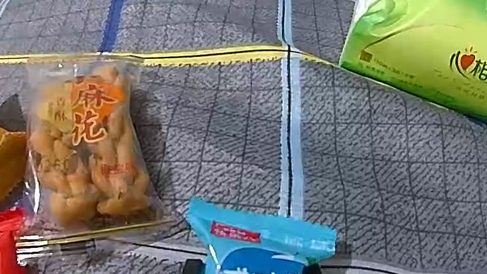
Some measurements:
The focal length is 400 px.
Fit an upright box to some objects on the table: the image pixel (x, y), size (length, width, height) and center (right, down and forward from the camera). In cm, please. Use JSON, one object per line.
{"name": "clear bag of snacks", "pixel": [87, 172], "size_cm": [9.7, 4.8, 2.5], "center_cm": [-6.4, -0.7, 15.5]}

